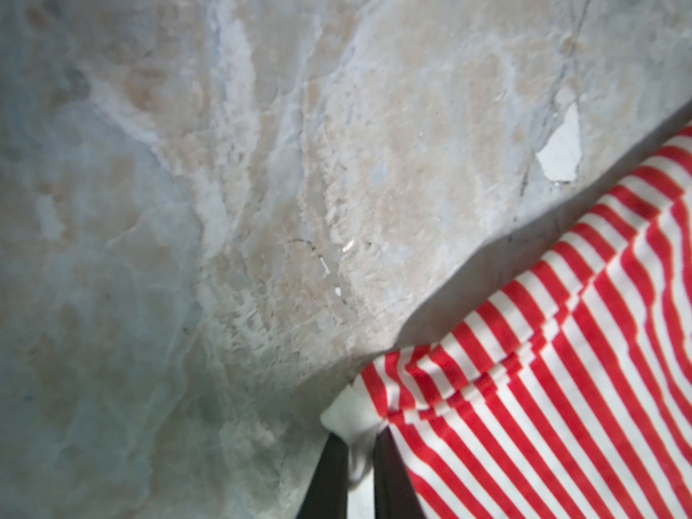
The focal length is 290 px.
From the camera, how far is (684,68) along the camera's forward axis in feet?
0.298

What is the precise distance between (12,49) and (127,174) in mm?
35

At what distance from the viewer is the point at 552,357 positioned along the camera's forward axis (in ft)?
0.295

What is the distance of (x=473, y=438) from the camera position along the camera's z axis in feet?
0.304

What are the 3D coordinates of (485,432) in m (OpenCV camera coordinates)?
(0.046, 0.053, 0.092)

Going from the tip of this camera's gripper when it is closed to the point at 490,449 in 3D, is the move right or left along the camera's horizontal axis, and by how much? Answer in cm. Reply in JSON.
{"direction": "right", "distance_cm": 4.5}

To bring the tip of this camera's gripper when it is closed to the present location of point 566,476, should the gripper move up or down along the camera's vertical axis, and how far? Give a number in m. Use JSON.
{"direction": "down", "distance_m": 0.019}

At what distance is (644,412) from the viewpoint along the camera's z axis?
3.78 inches

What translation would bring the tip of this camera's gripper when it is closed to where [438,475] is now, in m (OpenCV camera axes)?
(0.028, 0.016, 0.003)

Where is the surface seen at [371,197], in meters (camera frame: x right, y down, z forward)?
(0.008, -0.018, 0.090)

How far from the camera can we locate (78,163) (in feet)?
0.270

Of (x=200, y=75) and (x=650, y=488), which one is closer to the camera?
(x=200, y=75)

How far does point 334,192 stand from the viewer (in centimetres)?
8.9

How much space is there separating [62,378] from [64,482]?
0.036 meters

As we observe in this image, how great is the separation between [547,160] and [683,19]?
0.188 feet

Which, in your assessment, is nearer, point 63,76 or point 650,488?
point 63,76

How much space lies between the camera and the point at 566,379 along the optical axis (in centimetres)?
9.1

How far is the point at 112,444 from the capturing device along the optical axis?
98 mm

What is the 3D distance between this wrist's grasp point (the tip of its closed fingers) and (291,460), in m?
0.030

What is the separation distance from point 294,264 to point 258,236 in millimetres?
13

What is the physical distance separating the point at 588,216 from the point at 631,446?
80 millimetres

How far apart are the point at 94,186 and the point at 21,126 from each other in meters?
0.020

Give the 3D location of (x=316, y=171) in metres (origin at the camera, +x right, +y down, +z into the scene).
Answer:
(-0.008, -0.024, 0.087)

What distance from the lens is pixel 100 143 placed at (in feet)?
0.268
